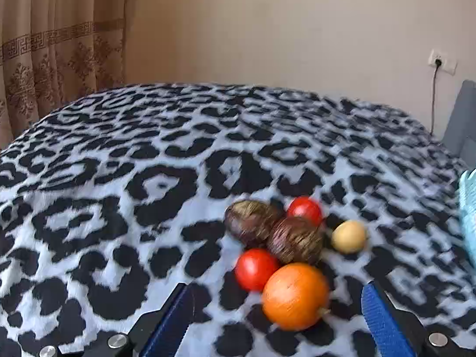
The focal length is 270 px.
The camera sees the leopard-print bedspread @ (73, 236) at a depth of 170 mm.
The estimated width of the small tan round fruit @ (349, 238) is 28 mm.
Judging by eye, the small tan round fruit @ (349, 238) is 202 mm from the camera.
